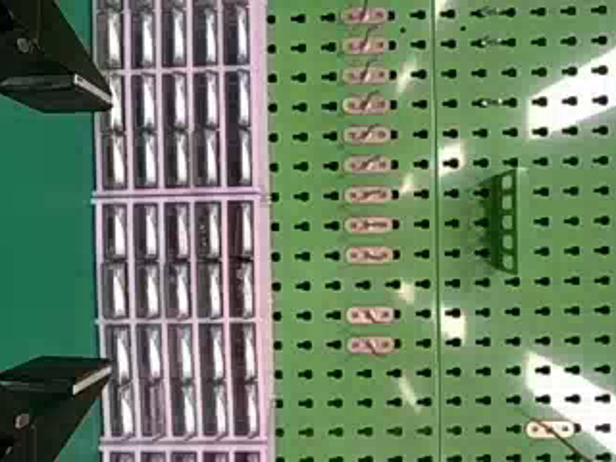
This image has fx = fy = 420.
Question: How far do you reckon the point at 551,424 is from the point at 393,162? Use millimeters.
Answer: Approximately 511mm

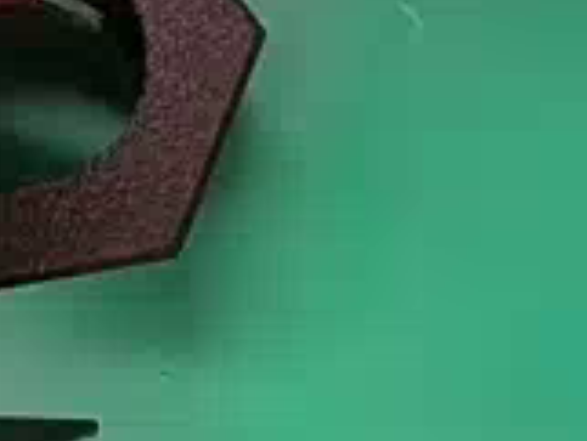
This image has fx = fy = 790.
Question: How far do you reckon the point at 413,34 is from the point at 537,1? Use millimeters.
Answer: Approximately 49mm

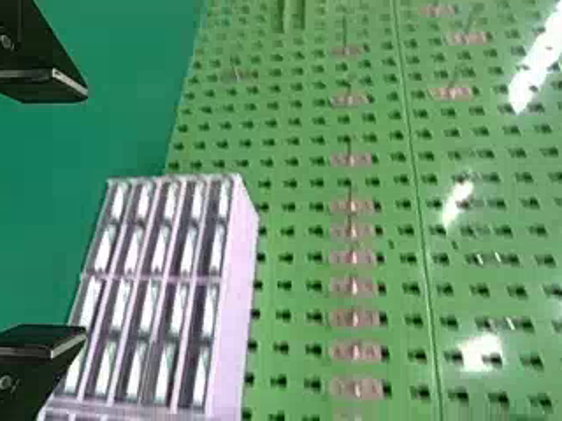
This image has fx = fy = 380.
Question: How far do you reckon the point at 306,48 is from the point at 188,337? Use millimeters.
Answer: Approximately 708mm

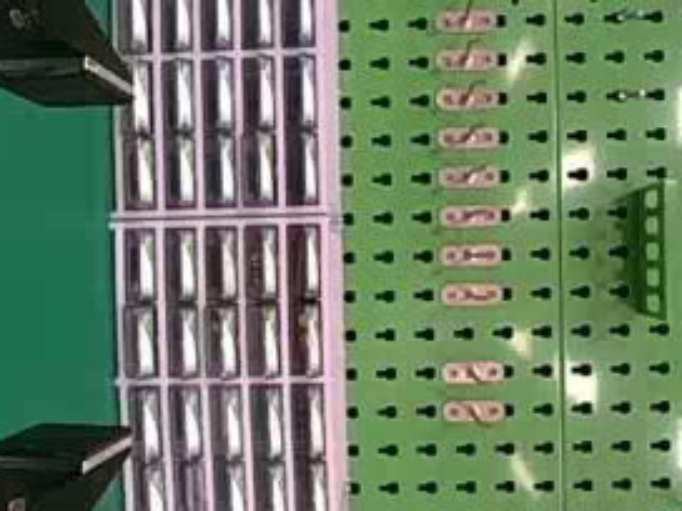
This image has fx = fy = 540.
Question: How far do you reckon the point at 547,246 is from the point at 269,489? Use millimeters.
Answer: Approximately 435mm

